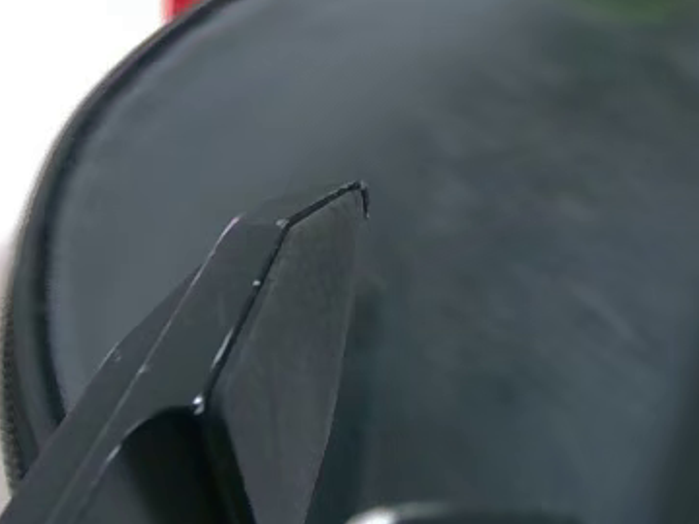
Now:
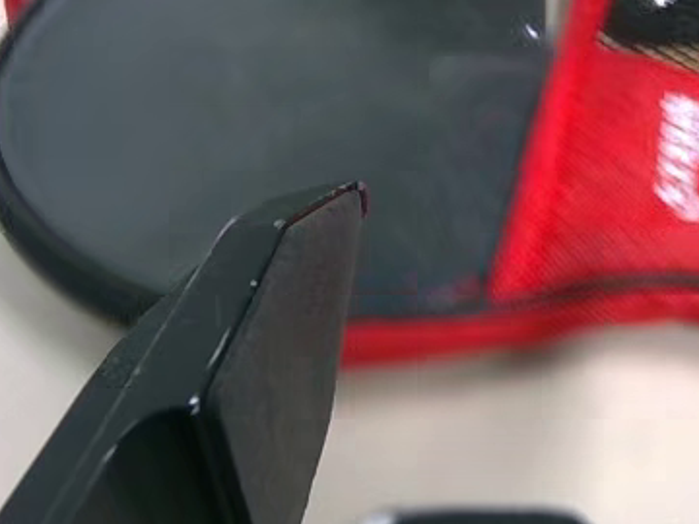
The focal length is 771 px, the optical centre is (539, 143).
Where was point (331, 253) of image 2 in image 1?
on the gripper
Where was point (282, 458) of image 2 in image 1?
on the gripper
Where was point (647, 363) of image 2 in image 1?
out of view
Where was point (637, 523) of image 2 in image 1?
out of view
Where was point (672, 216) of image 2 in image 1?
out of view
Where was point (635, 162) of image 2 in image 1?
out of view
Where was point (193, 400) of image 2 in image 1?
on the gripper
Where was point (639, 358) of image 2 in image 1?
out of view
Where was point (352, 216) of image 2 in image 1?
on the gripper
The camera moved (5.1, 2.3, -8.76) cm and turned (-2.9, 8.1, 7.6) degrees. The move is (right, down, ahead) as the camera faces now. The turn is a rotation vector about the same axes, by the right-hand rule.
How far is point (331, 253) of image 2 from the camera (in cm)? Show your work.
Match in image 1: it moves with the camera, so can't triangulate
Estimated depth ≈ 9.1 cm
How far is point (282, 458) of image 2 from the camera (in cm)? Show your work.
Match in image 1: it moves with the camera, so can't triangulate
Estimated depth ≈ 7.1 cm
